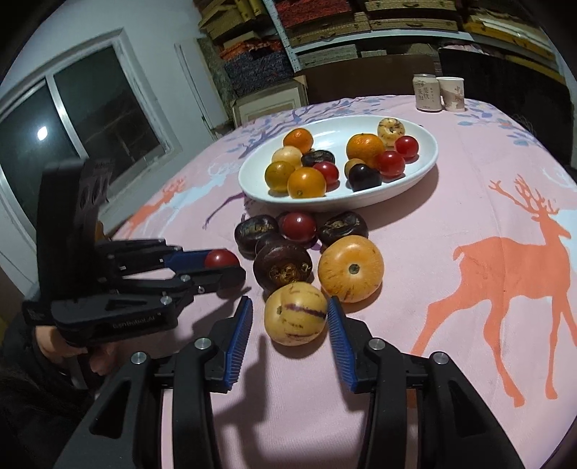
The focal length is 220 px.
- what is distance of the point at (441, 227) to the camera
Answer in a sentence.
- The point at (441, 227) sits about 0.157 meters away.
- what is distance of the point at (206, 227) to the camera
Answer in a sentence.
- The point at (206, 227) sits about 0.278 meters away.
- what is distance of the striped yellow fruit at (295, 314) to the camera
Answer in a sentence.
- The striped yellow fruit at (295, 314) sits about 0.114 meters away.
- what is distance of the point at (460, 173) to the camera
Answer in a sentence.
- The point at (460, 173) sits about 0.193 meters away.
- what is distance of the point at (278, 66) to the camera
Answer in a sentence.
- The point at (278, 66) sits about 1.212 meters away.
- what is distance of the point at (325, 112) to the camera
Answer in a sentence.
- The point at (325, 112) sits about 0.522 meters away.
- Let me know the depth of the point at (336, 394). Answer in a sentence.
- The camera is 0.102 meters from the point at (336, 394).
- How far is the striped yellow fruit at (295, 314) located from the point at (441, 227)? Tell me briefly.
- Best guess: 0.142 meters.
